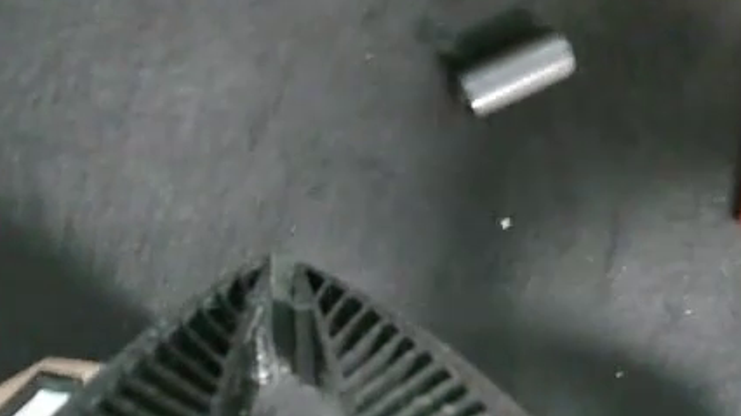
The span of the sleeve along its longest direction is 3.9 centimeters.
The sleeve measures 1.6 centimeters across.
